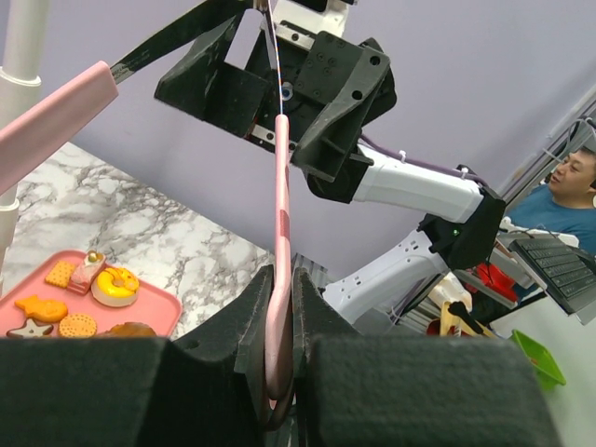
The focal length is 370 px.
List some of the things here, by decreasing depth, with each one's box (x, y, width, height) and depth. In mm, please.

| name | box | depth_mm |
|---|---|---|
| black keyboard | [509, 235, 87, 79] | 660 |
| pink tray | [0, 251, 182, 85] | 610 |
| yellow duck donut | [91, 267, 49, 40] | 565 |
| square cracker | [45, 261, 31, 28] | 554 |
| pink cake slice | [67, 251, 38, 44] | 548 |
| orange fish cookie | [59, 314, 38, 24] | 506 |
| orange fish cookie | [15, 295, 53, 28] | 496 |

